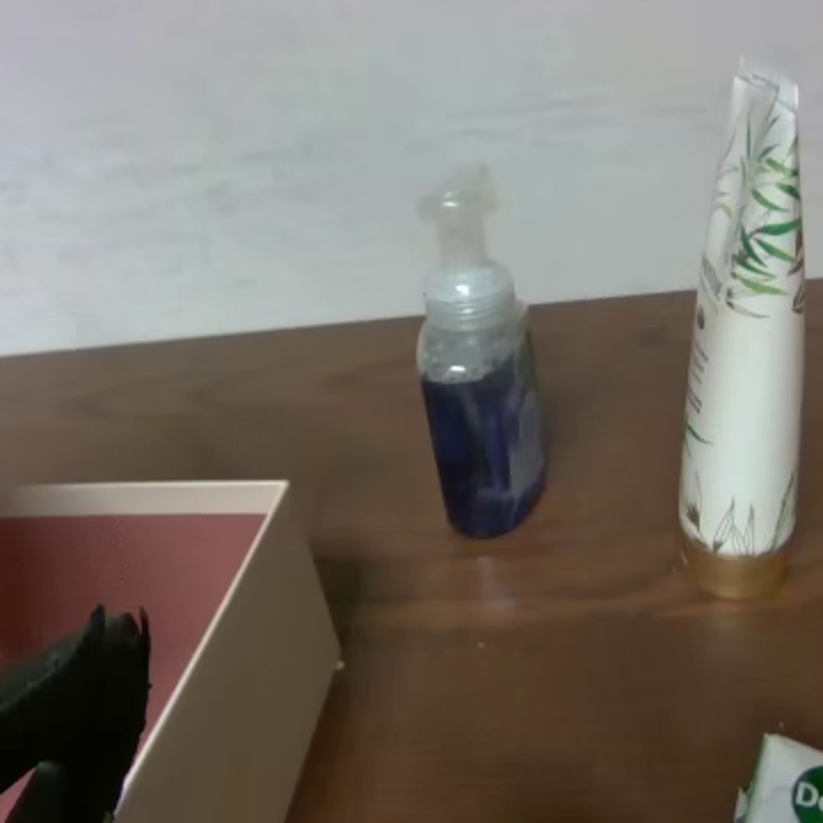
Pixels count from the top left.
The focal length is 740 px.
how far should the hand go to the side and up or down to be in front of the small green-and-white Dettol packet
Tell me briefly.
Roughly 8.9 centimetres right and 12.0 centimetres down.
Which way should the end effector shift to line up with the bottle at x=476, y=355, left or right? Tell me briefly.
Going by the photo, left.
how much further forward from the gripper tips to the small green-and-white Dettol packet
Tell me briefly.
About 7.9 centimetres along the axis.
